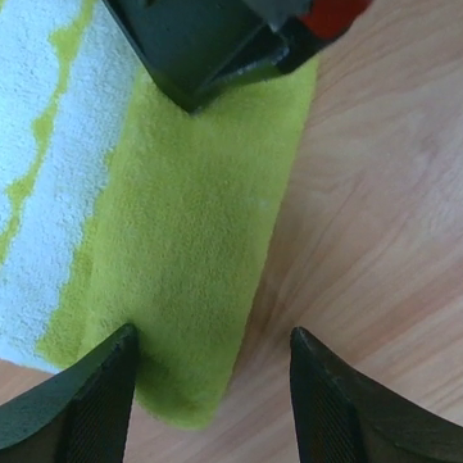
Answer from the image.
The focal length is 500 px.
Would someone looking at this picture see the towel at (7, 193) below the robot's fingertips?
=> no
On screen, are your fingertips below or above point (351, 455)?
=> above
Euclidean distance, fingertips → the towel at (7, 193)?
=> 0.076 meters
